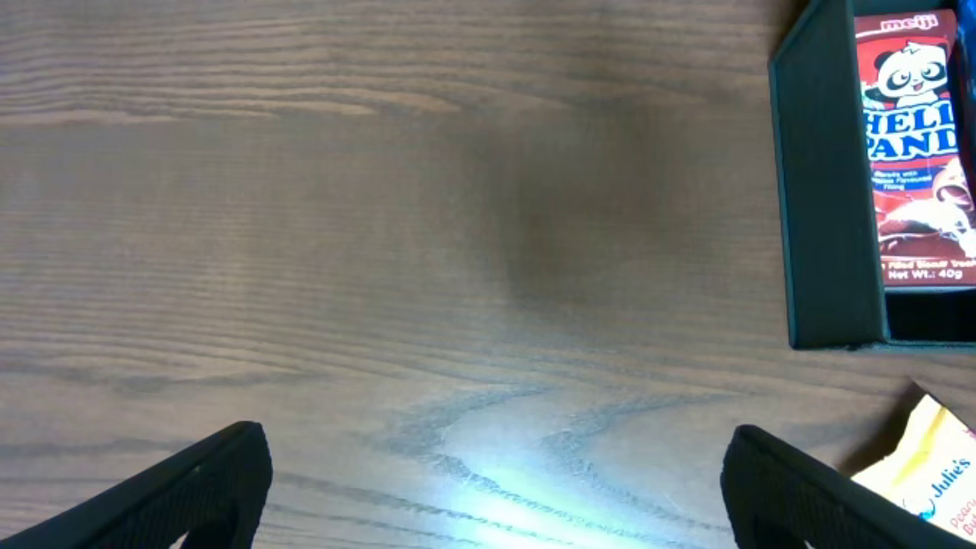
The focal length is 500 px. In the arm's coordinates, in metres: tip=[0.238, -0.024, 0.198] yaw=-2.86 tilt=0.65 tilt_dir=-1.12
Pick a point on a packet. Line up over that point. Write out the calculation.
Packet: at (923, 478)
Going straight down, the gripper lands at: (534, 394)
Gap right in the picture ~ 0.197 m
Gap up in the picture ~ -0.038 m
Picture right, in the arm's axes = (cos(yaw), sin(yaw)) = (cos(-2.86), sin(-2.86)) = (-0.961, -0.278)
Picture up, in the arm's axes = (-sin(yaw), cos(yaw)) = (0.278, -0.961)
Move = gap right * picture right + gap up * picture up = 0.197 * (-0.961, -0.278) + (-0.038) * (0.278, -0.961) = (-0.200, -0.018) m
Goal = tip + move = (0.238, -0.024) + (-0.200, -0.018) = (0.038, -0.042) m
Length of the move = sqrt((-0.200)**2 + (-0.018)**2) = 0.201 m
Lined up before the move (within 0.02 m)? 0.201 >= 0.02, so no
